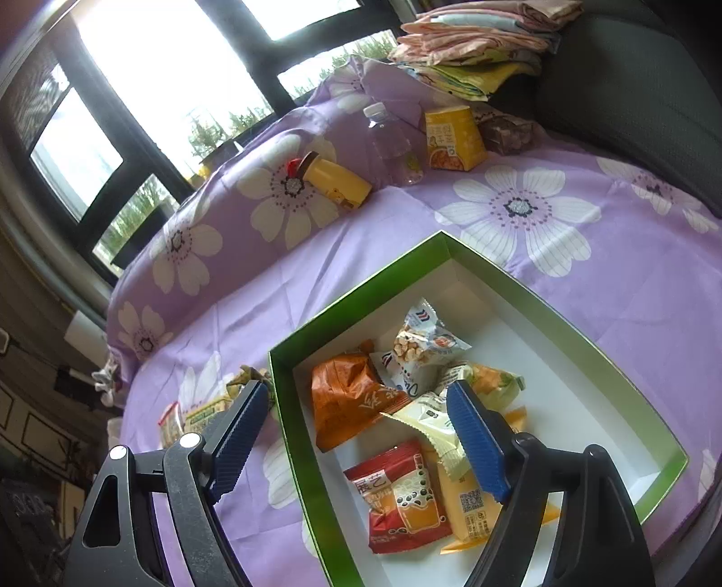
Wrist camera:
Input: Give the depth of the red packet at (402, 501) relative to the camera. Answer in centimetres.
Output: 16.3
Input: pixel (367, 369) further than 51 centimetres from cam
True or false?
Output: False
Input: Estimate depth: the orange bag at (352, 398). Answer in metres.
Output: 0.211
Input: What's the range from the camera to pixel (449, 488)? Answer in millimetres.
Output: 152
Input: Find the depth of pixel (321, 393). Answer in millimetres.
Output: 220
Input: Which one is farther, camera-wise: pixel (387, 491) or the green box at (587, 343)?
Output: pixel (387, 491)
